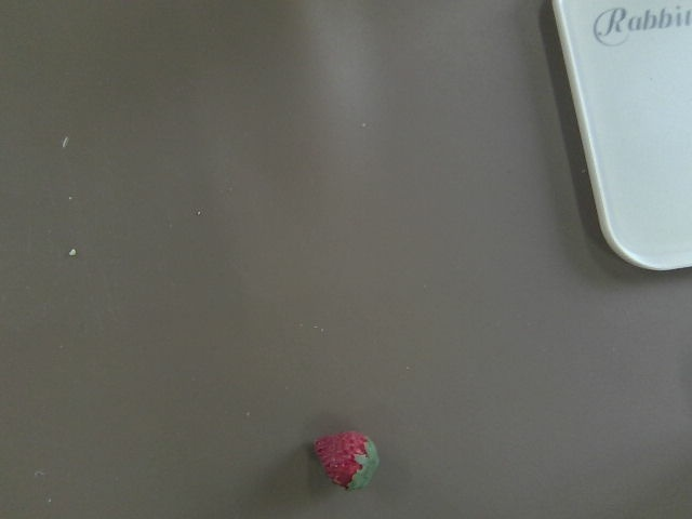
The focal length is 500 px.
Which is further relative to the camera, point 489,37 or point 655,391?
point 489,37

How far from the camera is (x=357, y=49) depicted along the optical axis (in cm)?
33.5

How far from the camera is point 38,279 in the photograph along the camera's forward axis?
0.307 meters

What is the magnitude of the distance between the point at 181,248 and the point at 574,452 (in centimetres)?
27.5

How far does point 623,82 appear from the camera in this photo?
1.116 feet

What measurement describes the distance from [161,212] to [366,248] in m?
0.130

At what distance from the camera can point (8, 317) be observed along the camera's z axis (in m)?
0.303

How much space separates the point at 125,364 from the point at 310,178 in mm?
161

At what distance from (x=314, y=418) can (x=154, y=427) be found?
9.5cm

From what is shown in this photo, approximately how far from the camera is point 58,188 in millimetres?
315

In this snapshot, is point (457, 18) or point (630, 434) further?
point (457, 18)

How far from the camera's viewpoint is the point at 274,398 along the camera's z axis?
0.305 metres

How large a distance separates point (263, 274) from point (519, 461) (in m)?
0.195

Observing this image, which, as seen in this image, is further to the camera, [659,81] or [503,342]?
[659,81]

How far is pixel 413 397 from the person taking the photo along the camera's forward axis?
30.9 cm

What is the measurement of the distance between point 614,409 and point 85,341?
329 mm

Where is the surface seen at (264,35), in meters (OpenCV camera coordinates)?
(-0.054, -0.151, 0.333)

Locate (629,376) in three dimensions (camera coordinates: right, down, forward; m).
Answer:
(0.179, 0.072, 0.317)

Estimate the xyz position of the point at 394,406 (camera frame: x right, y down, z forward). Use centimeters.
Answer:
(2.9, 8.8, 30.8)

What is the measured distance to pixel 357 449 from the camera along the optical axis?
0.279 metres

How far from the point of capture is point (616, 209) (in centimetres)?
32.9
